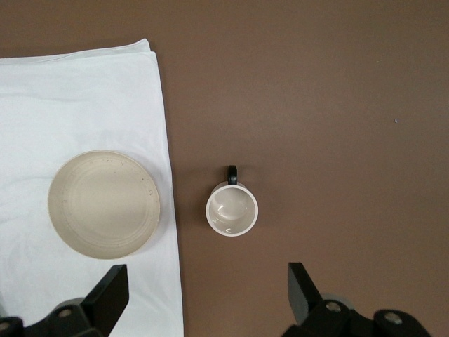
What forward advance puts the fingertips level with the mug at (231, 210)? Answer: ~40.9 cm
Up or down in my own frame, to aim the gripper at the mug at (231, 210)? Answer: Down
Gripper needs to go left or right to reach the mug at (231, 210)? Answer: Right
